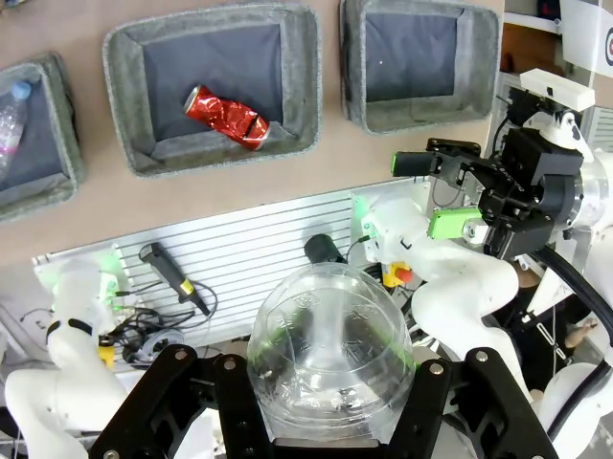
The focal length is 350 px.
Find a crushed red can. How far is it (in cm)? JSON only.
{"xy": [231, 119], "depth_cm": 46.4}
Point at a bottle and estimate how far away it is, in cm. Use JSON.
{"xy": [13, 114], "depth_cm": 36.5}
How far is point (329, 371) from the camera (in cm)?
11.7
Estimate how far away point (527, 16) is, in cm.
92.2
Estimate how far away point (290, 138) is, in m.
0.53
